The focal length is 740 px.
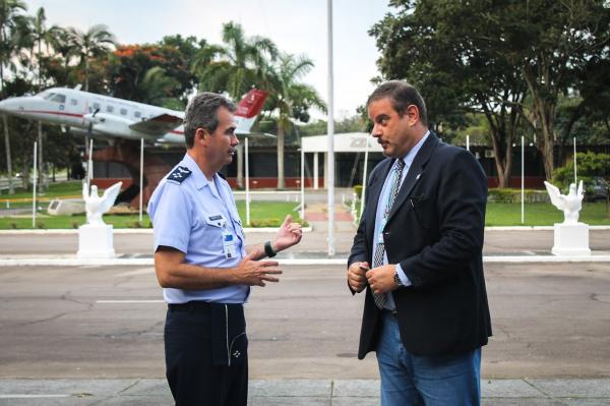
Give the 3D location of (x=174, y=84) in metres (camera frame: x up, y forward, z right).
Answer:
(11.38, 71.56, -12.60)

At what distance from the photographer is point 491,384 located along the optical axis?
20.4 feet

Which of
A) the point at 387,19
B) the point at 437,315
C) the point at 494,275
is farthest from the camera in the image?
the point at 387,19

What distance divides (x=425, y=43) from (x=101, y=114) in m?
17.5

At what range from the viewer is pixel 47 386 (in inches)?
250

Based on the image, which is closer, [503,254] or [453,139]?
[503,254]

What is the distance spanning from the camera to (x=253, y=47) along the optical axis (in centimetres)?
4944

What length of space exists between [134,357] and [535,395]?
4.22 metres

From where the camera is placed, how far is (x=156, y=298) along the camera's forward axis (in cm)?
1197

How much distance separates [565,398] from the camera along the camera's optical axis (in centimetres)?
569

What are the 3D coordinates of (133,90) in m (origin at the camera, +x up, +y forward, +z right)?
(10.90, 71.62, -16.54)

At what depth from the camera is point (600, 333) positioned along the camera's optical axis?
351 inches

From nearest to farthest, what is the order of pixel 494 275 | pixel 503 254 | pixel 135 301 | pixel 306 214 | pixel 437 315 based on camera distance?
pixel 437 315 → pixel 135 301 → pixel 494 275 → pixel 503 254 → pixel 306 214

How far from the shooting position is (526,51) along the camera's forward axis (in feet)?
123

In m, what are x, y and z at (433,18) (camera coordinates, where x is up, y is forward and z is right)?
(9.51, 38.34, 6.65)

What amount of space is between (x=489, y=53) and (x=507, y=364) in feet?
115

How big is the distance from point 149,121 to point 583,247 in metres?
23.6

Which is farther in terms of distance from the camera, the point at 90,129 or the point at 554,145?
the point at 554,145

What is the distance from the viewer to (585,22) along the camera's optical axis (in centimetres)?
3612

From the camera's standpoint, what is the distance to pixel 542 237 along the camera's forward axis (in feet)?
73.7

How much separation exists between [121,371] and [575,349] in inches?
189

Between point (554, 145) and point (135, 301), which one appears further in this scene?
point (554, 145)

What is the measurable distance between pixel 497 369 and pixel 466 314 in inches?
163
